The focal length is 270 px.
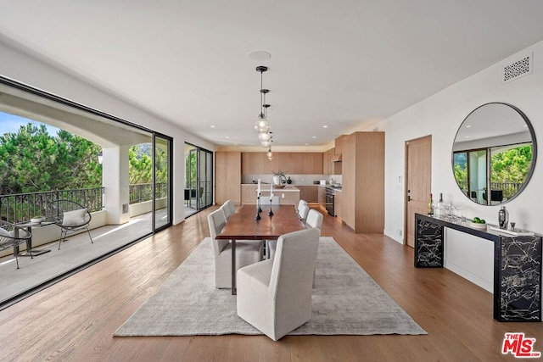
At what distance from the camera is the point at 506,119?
9.51 ft

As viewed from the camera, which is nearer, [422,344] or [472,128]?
[422,344]

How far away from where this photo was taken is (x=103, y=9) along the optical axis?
2.04 m

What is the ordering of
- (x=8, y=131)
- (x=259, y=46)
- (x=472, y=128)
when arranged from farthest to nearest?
1. (x=8, y=131)
2. (x=472, y=128)
3. (x=259, y=46)

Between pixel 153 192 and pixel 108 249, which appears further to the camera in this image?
pixel 153 192

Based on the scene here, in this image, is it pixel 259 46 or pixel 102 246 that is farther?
pixel 102 246

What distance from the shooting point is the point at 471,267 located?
3.39 metres

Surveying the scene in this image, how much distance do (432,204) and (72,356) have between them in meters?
4.45

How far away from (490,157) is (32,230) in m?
7.03

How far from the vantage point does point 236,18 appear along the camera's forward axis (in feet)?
7.09

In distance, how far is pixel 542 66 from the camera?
2.52m

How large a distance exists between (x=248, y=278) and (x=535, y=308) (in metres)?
2.62

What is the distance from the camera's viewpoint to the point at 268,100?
15.1 feet

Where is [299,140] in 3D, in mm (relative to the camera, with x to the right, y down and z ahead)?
(982, -1450, 9695)

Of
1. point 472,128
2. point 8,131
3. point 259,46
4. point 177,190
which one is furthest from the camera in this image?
point 177,190

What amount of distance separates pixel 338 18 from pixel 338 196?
6127 millimetres

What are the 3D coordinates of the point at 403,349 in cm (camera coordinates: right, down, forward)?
(99, 127, 205)

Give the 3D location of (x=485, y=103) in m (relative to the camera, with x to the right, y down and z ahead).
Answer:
(2.51, -0.90, 3.19)

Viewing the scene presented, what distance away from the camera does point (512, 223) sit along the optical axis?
2.57 m

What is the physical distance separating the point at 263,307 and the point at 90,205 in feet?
20.8

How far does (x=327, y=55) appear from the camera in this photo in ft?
9.32

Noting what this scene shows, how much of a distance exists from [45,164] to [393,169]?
759 cm

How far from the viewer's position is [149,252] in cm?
458
